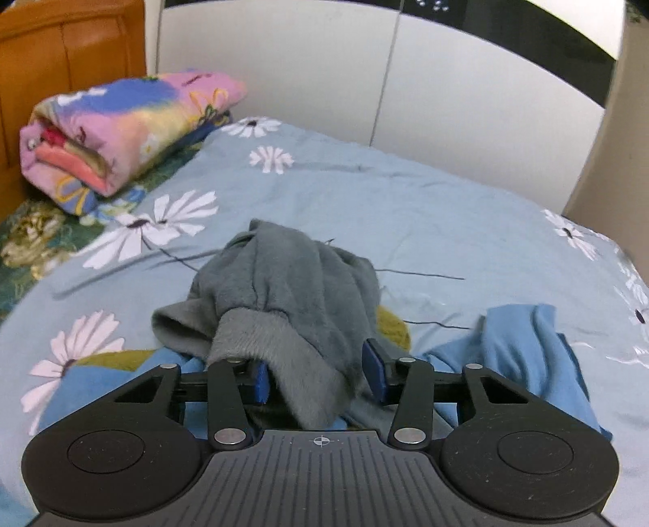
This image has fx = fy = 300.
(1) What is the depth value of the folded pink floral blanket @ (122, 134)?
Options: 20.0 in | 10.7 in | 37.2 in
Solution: 20.0 in
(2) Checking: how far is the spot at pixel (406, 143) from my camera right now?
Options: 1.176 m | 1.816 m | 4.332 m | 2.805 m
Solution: 1.176 m
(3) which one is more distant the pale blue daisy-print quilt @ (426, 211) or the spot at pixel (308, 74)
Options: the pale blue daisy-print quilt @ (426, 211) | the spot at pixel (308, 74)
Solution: the spot at pixel (308, 74)
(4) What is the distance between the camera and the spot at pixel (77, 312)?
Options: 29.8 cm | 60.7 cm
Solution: 29.8 cm
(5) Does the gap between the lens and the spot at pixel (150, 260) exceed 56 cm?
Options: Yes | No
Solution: No
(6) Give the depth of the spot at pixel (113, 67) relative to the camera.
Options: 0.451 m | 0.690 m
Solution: 0.690 m
